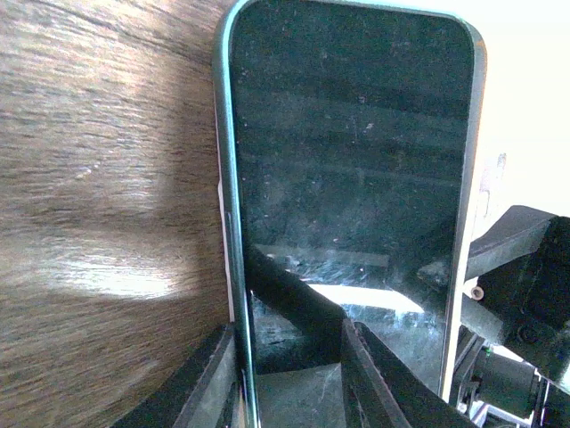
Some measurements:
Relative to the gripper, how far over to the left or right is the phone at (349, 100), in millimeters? 13 to the right
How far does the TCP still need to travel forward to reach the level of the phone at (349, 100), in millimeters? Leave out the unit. 12
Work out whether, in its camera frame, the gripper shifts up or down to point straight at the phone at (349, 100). up
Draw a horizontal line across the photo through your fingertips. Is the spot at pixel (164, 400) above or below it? below
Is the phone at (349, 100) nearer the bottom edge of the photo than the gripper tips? no
